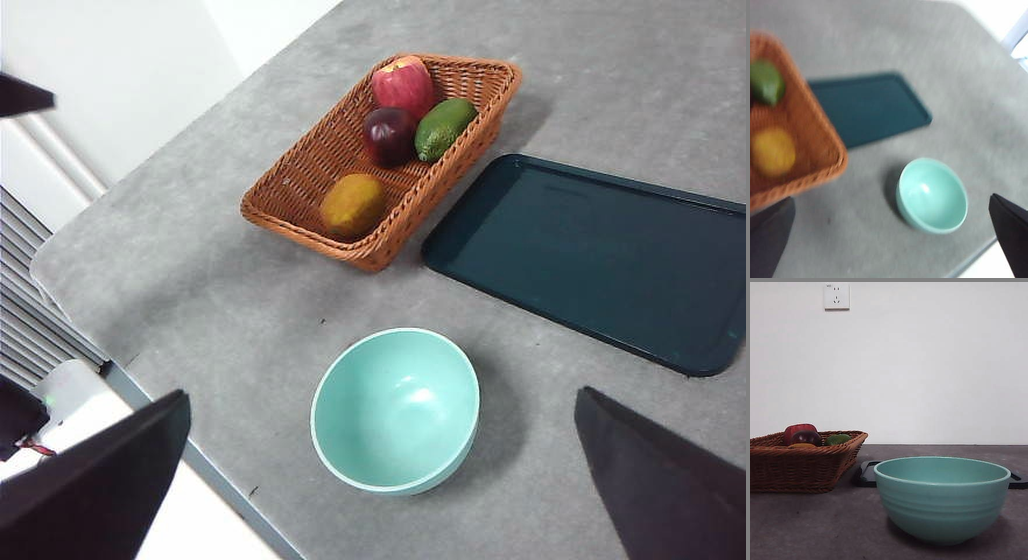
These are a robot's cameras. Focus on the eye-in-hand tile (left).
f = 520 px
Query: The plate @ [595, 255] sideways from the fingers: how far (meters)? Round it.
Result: 0.18 meters right
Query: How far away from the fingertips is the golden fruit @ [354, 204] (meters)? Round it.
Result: roughly 0.40 meters
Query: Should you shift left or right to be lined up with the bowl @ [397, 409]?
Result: right
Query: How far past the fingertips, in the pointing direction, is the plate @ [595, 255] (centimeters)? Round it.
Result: roughly 32 centimeters
